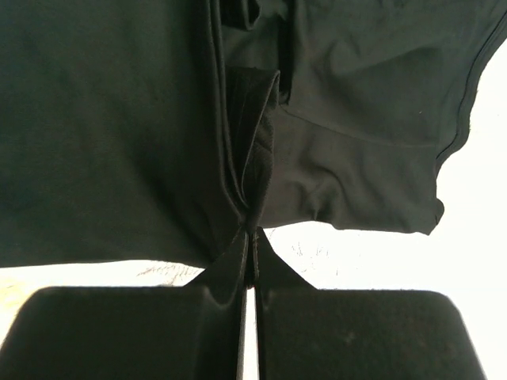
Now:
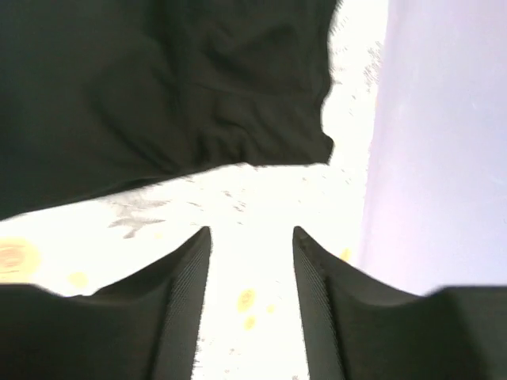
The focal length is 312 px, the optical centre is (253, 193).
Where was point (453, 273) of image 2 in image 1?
out of view
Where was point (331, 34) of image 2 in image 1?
[487, 67]
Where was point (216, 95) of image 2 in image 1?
[314, 130]
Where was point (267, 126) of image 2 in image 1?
[368, 179]
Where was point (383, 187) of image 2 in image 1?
[487, 272]
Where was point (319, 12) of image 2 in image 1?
[484, 34]
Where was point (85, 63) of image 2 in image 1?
[147, 62]
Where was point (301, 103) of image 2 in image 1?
[420, 155]
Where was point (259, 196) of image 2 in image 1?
[331, 261]
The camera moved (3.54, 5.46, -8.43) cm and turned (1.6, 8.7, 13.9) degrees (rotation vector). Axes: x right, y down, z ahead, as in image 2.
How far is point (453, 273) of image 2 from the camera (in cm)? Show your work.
In image 1: out of view, so can't triangulate
Estimated depth ≈ 43.4 cm
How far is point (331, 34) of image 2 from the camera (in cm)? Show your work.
In image 1: (487, 67)
Lens distortion: small
Corrected for the turn = (487, 67) rotated by (-1.6, -8.7, -13.9) degrees = (387, 45)
Parallax in x = 387 − 331 = 56 px
Pixels from centre = 387 − 253 = 134 px
Depth = (focal length × move right − pixels from centre × move ahead) / parallax = (312 × 3.54 − 134 × (-8.43)) / 56 = (1104.48 − (-1129.62)) / 56 = 2234.1 / 56 = 39.9 cm
